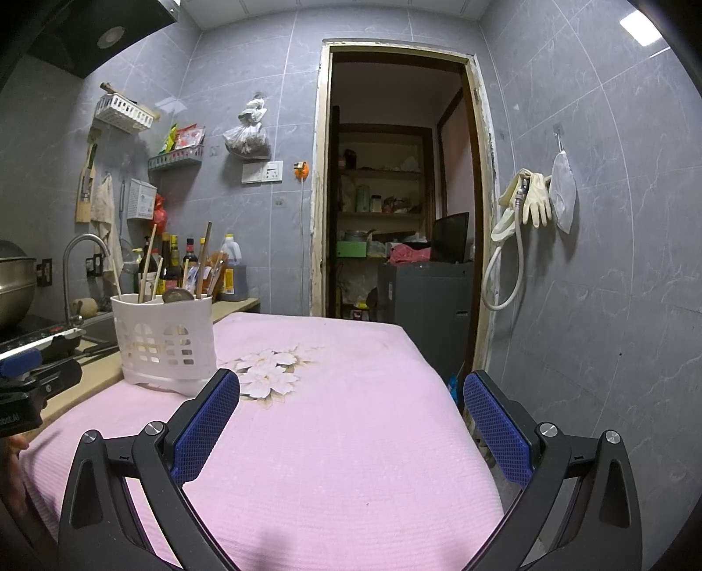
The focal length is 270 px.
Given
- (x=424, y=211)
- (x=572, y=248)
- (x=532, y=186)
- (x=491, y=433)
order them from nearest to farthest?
1. (x=491, y=433)
2. (x=572, y=248)
3. (x=532, y=186)
4. (x=424, y=211)

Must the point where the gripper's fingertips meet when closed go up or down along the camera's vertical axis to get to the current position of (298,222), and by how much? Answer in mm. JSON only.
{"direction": "up", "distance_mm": 306}

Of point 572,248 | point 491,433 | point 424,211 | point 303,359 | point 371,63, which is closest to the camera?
point 491,433

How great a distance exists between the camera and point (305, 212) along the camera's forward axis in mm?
988

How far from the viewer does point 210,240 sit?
1000 millimetres

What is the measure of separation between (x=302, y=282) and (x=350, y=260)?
4.174 feet

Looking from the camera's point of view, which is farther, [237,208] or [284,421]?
[237,208]

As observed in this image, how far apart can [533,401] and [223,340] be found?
1033 mm

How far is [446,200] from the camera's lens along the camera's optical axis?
1.939m

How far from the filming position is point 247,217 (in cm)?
98.7

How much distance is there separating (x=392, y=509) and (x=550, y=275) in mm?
917

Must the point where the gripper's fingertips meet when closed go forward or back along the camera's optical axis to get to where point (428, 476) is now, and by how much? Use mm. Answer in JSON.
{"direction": "forward", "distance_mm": 56}

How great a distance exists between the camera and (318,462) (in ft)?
0.676

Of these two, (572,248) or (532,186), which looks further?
(532,186)

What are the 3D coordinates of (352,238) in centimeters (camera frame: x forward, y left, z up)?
(218.2, -3.3, 44.6)

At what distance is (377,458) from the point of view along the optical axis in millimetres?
213

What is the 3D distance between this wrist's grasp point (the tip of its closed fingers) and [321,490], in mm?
129

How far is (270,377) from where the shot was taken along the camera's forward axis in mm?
373

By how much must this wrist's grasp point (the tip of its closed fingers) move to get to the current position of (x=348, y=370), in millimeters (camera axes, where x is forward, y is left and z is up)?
(279, 0, -84)

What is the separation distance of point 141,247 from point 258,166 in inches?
24.12

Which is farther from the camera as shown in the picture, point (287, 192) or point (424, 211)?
point (424, 211)

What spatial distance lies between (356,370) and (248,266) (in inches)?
30.01

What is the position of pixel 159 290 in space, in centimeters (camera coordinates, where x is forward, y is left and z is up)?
(81.2, 69.0, 1.0)

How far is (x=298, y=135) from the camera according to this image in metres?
0.940

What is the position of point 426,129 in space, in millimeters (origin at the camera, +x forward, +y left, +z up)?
(2007, -698, 1453)

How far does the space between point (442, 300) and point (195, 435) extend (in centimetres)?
142.4

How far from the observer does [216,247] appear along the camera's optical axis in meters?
1.004
